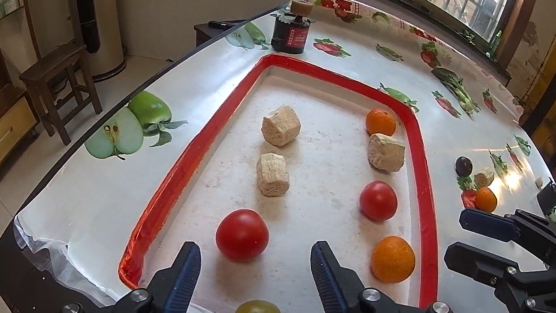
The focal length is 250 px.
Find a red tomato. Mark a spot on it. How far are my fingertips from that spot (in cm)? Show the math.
Where the fingertips would meet: pixel (254, 247), depth ≈ 13.1 cm
Red tomato: pixel (241, 233), depth ≈ 14.5 cm
Forward = object depth − fingertip depth = 14.5 − 13.1 = 1.4 cm
Right of the fingertips ≈ -0.7 cm
Down from the fingertips ≈ -0.4 cm
Total distance = √(forward² + right² + down²) = √(1.4² + (-0.7)² + (-0.4)²) = 1.6 cm
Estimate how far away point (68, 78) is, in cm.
114.9
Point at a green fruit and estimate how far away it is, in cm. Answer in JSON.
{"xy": [150, 110], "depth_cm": 22.3}
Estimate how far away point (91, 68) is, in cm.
146.0
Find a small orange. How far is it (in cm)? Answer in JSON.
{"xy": [380, 121], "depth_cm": 24.0}
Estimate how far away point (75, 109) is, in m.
1.184
